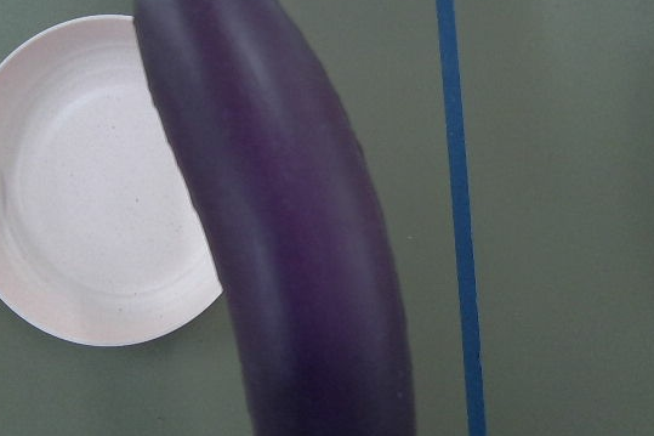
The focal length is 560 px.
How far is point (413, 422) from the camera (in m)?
0.134
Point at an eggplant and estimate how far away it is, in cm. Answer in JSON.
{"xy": [263, 142], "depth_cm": 10.7}
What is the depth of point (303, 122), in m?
0.111
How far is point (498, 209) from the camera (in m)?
0.333
